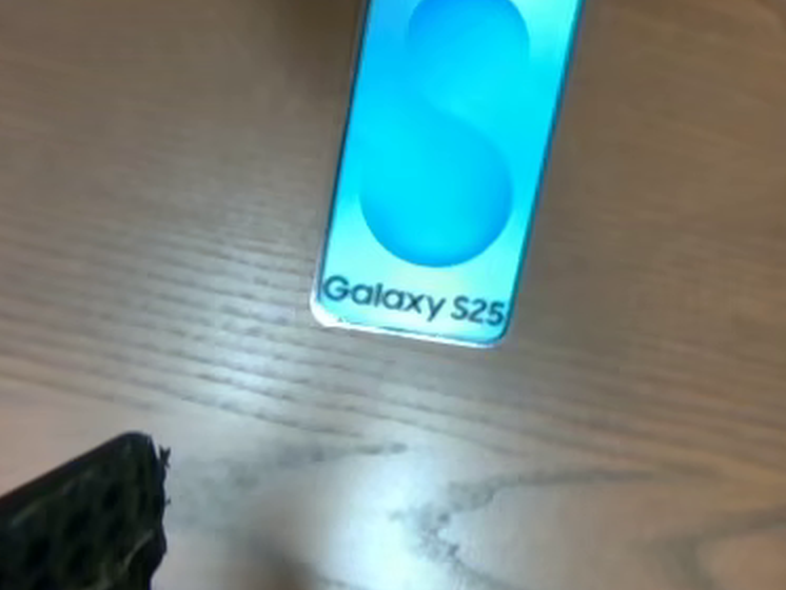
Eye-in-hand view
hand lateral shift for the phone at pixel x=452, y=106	12 millimetres to the left
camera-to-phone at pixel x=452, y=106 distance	225 millimetres
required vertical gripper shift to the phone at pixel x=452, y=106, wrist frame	11 millimetres up
